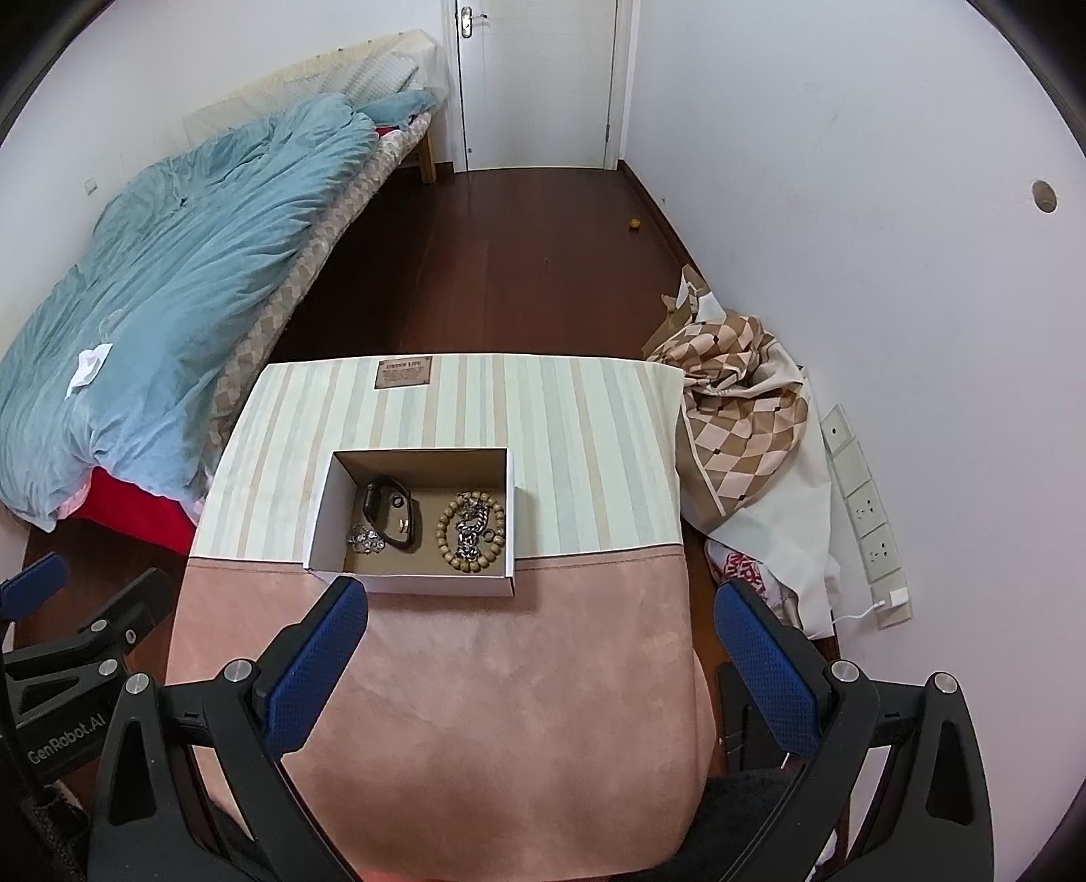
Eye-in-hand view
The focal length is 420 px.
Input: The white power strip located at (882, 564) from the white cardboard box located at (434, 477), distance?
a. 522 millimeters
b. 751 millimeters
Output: b
